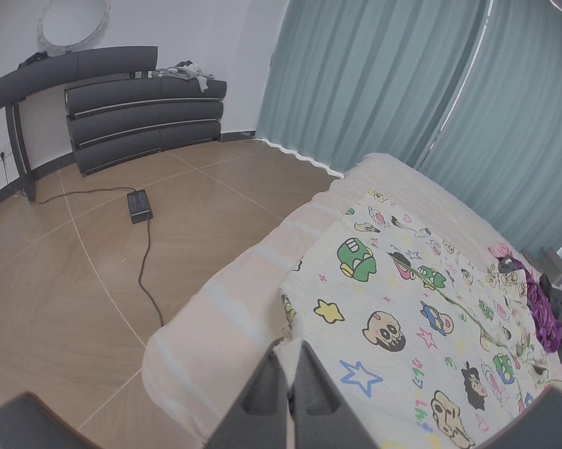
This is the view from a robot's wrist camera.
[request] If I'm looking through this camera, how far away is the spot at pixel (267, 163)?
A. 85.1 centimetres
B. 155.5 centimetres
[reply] B
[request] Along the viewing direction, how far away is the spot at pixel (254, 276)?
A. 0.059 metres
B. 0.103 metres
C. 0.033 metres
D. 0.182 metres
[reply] D
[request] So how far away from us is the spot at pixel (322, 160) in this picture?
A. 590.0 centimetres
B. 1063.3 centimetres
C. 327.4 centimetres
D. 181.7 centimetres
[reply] D
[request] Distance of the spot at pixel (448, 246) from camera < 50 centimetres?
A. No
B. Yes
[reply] B
